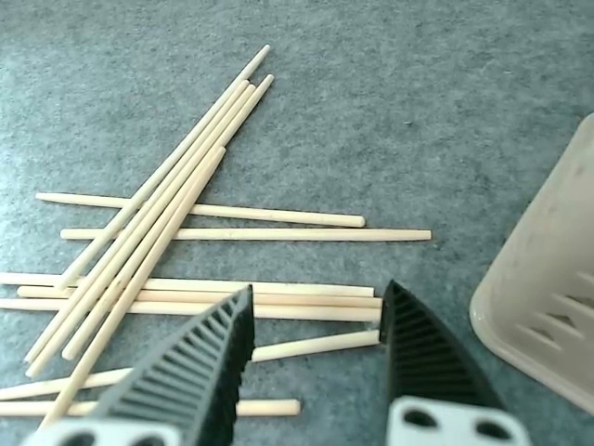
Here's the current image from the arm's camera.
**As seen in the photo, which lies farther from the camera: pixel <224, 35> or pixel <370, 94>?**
Pixel <224, 35>.

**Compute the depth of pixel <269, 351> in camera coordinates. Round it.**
17 cm.

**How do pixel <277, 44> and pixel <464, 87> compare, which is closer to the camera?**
Pixel <464, 87>.

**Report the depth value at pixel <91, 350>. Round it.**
18 cm.

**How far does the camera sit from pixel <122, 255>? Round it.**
20 cm.

